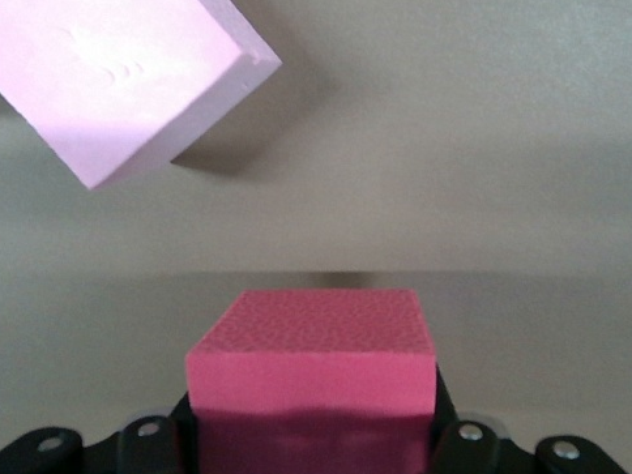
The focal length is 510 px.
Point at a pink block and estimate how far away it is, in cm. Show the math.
Position in the image: (312, 383)
Endpoints: (191, 402), (434, 402)
Size in pixels = 434 - 191 = 243 px
True size: about 5.9 cm
Depth = focal length * true size / size in pixels = 510 * 5.9 / 243 = 12.4 cm
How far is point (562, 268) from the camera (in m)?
0.209
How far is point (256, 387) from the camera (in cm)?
11.6
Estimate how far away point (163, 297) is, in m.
0.219
